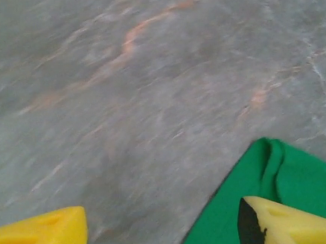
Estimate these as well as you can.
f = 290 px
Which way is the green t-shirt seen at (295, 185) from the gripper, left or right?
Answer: Right
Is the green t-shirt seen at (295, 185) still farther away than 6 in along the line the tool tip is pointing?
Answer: No
